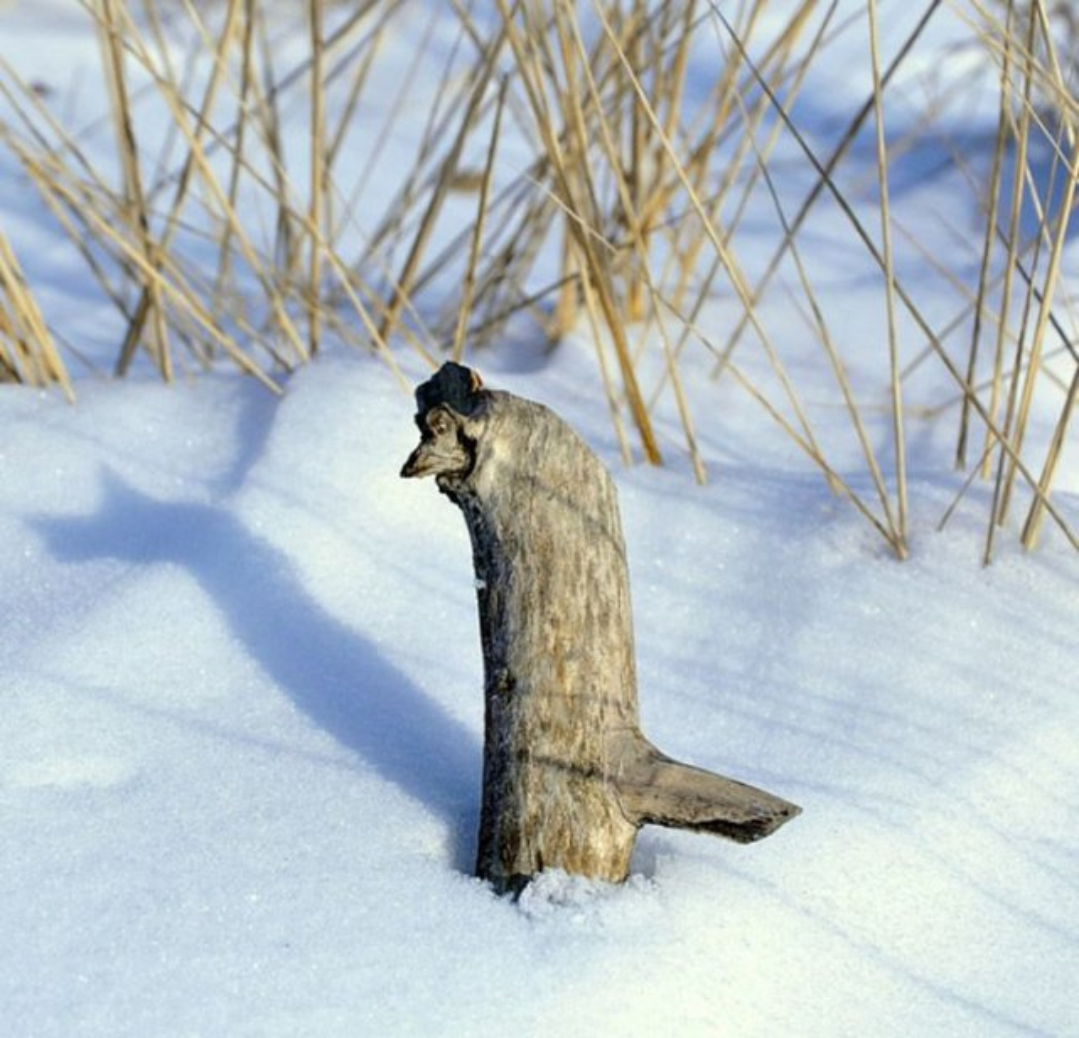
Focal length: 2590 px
- depth of the tall beige grass blade at pixel (477,233): 224 centimetres
- depth of the driftwood piece: 177 centimetres
- depth of the spot at (9,843): 177 centimetres
- depth of the spot at (481,494): 177 centimetres
- depth of the spot at (810,353): 272 centimetres
- depth of the spot at (523,442): 177 centimetres
